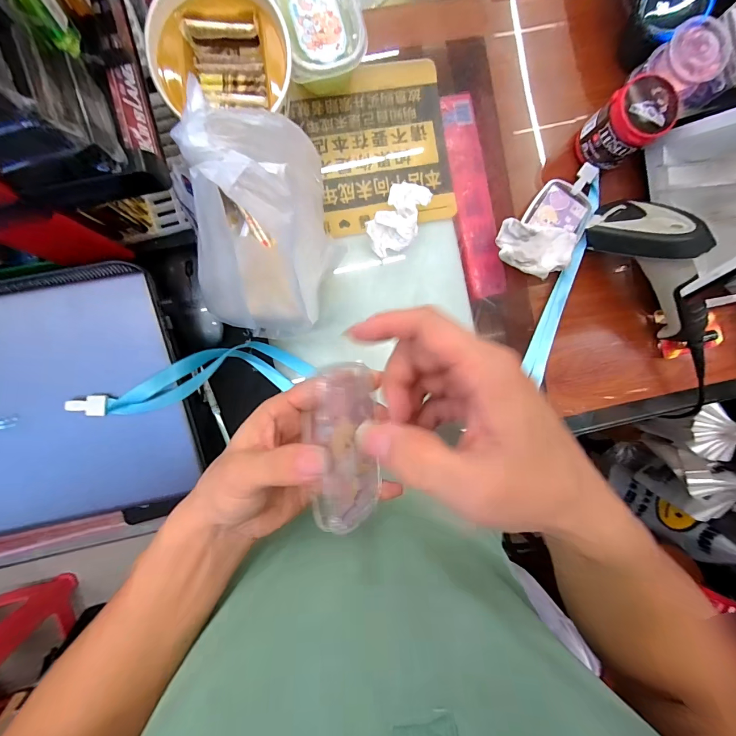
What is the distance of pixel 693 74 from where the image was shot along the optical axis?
360 millimetres

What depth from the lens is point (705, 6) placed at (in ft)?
1.236

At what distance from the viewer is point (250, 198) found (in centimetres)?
19.5

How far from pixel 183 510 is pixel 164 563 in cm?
3.8

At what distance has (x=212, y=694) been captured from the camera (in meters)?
0.183

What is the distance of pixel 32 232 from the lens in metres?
0.293

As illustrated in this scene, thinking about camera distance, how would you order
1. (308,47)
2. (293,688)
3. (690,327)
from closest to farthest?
(293,688) → (308,47) → (690,327)

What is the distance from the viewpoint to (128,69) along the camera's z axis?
10.43 inches

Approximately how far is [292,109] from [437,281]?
0.277 meters

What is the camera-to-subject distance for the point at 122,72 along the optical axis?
0.260 meters

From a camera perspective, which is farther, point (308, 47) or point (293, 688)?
point (308, 47)

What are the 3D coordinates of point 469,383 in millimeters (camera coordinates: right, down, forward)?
(47, 7, 166)

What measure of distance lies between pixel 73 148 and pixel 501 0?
0.498 metres

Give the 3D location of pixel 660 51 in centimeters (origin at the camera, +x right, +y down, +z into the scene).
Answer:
(30.7, -33.3, 37.9)

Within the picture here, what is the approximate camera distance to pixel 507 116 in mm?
438

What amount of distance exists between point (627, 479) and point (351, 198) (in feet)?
3.778

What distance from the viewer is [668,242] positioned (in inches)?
14.88

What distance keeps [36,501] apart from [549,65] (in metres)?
0.815

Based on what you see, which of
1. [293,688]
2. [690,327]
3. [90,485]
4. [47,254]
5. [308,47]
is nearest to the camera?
[293,688]

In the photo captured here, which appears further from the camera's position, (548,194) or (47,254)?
(548,194)

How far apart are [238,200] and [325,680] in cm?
25.2

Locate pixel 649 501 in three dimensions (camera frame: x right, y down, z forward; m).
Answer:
(0.784, 0.372, 1.004)
